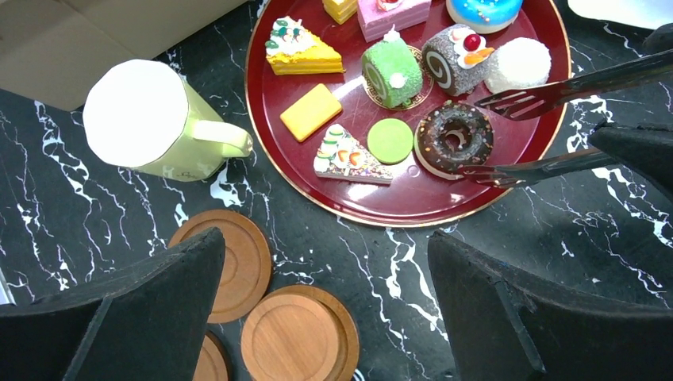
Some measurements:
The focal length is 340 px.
Give me the side offset to the chocolate doughnut, measured from the fingertips. Measure in cm. A rough figure will do. -> Right by 11 centimeters.
So is the yellow cake at <300, 55> left of the fingers, or right of them? -> Left.
if the hand moves 8 centimeters straight ahead, does it still fall short of the chocolate doughnut -> Yes.
